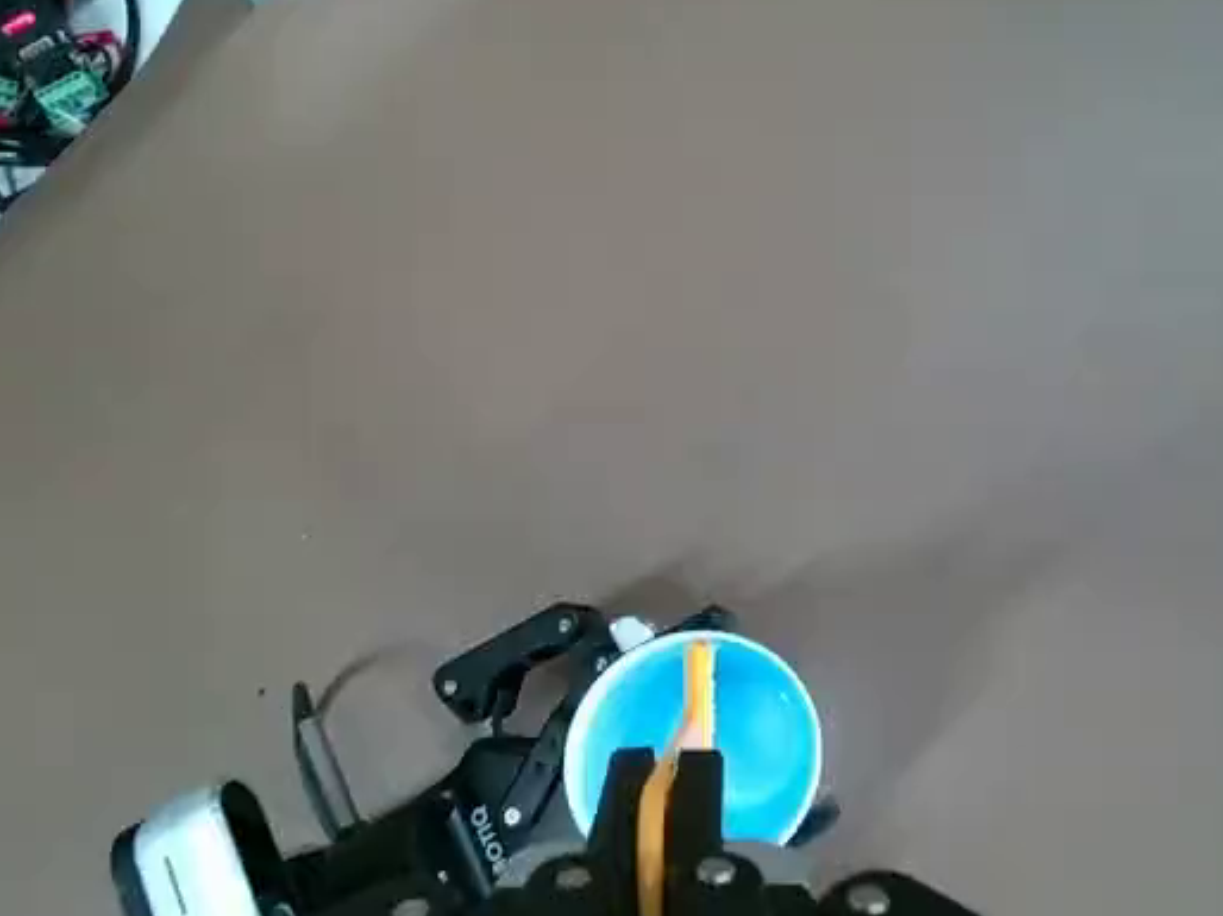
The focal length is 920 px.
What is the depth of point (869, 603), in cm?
35.4
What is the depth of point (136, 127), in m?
0.47
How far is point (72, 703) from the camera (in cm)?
44.5
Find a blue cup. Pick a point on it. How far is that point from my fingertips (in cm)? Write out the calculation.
Where the fingertips would meet: at (674, 788), depth ~ 15.6 cm
Blue cup: at (634, 705), depth ~ 28.8 cm
Ahead = object depth - fingertip depth = 28.8 - 15.6 = 13.2 cm
Right of the fingertips ~ -2.0 cm
Down from the fingertips ~ 2.0 cm
Distance = sqrt(ahead**2 + right**2 + down**2) = sqrt(13.2**2 + (-2.0)**2 + 2.0**2) = 13.5 cm
